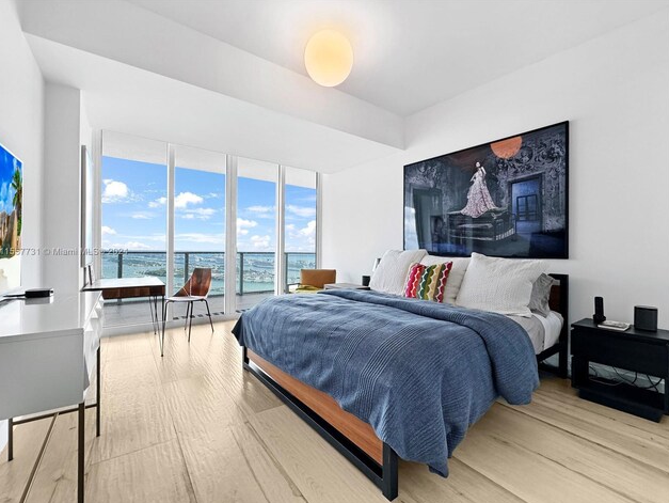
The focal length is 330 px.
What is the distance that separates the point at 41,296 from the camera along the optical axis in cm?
166

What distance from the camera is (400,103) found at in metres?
3.84

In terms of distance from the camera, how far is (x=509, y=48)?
2825 mm

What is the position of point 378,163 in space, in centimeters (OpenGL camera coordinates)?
(62, 123, -462)

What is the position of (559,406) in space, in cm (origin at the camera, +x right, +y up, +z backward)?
(152, -104, -222)

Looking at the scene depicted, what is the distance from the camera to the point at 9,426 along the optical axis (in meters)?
1.61

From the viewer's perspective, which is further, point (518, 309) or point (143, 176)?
point (143, 176)

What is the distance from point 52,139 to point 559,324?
13.9 feet

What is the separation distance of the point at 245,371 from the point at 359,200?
3046mm

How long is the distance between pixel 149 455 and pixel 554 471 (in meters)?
1.97

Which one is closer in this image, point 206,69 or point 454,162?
point 206,69

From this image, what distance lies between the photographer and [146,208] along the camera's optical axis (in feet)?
13.8

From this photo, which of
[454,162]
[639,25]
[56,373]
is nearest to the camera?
[56,373]

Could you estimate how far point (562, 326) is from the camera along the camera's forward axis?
2.71 meters

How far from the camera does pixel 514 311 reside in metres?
2.43

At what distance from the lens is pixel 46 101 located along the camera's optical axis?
2.55 meters

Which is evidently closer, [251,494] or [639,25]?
[251,494]

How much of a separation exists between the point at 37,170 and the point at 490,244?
3.83m

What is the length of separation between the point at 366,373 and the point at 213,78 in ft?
8.47

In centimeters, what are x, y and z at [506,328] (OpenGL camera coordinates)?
(100, -45, -190)

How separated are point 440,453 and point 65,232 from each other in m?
3.03

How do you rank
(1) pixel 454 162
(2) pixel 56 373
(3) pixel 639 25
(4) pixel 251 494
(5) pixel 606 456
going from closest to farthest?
(2) pixel 56 373 → (4) pixel 251 494 → (5) pixel 606 456 → (3) pixel 639 25 → (1) pixel 454 162

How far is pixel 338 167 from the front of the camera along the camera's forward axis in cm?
507
